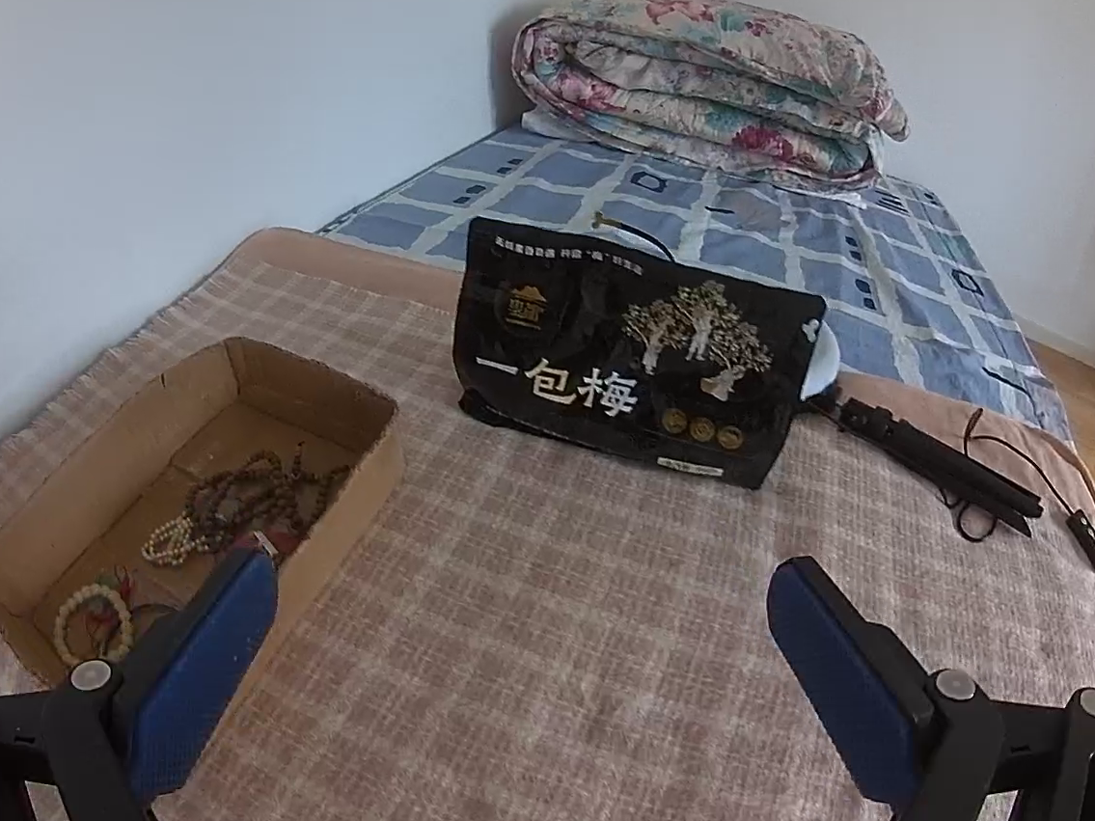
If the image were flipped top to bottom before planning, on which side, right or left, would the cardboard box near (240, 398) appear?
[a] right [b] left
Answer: [b] left
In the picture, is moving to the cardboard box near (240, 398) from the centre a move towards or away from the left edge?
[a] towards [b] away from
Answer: [a] towards
